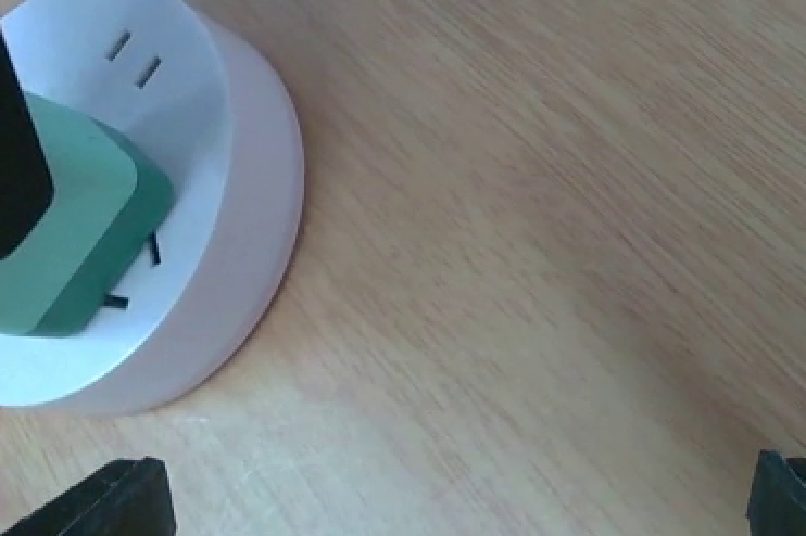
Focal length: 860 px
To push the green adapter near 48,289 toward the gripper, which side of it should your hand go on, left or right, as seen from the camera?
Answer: Left.
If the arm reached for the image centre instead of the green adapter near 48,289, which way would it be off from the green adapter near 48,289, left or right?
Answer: Right.
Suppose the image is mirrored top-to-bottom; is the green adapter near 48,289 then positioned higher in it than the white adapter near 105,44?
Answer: Yes.
